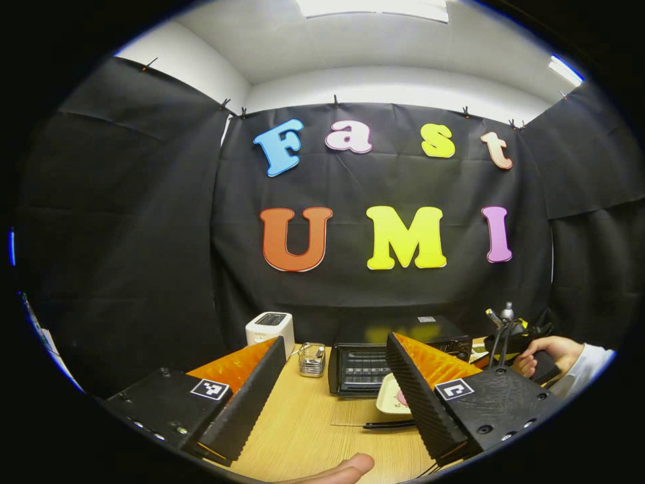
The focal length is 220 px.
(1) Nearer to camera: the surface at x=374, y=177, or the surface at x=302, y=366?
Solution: Between the surface at x=374, y=177 and the surface at x=302, y=366, the lens is nearest to the surface at x=302, y=366.
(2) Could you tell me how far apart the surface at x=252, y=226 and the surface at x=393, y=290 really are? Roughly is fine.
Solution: distance from the surface at x=252, y=226 to the surface at x=393, y=290 is roughly 66 centimeters
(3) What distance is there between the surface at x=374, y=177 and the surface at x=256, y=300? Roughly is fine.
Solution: The estimated distance from the surface at x=256, y=300 to the surface at x=374, y=177 is 78 centimeters.
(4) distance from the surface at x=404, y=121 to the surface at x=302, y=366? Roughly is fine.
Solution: The surface at x=404, y=121 and the surface at x=302, y=366 sit about 126 centimeters from each other.
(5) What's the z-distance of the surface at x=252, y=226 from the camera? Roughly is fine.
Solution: The distance between the lens and the surface at x=252, y=226 is 90 centimeters.
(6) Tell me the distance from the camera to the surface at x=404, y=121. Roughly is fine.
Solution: The estimated depth of the surface at x=404, y=121 from the camera is 88 centimeters.
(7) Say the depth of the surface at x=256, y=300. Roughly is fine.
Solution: The surface at x=256, y=300 lies at roughly 85 centimeters from the camera.
